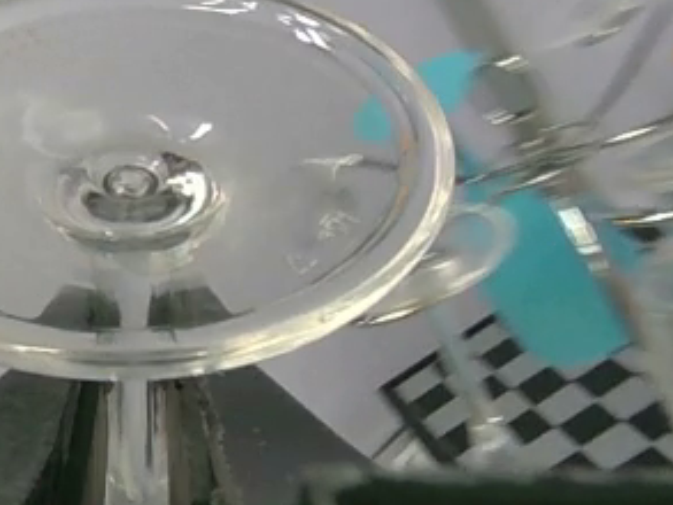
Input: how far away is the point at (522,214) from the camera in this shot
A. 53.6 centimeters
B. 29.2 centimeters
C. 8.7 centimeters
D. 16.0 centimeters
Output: A
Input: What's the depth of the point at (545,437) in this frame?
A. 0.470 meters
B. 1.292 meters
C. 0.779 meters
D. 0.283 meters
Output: C
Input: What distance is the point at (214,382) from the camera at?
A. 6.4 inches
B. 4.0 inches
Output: B
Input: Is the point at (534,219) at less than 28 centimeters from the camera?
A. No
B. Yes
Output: A
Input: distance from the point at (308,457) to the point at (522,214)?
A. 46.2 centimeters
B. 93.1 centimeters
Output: A
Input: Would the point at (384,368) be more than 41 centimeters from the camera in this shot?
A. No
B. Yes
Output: B
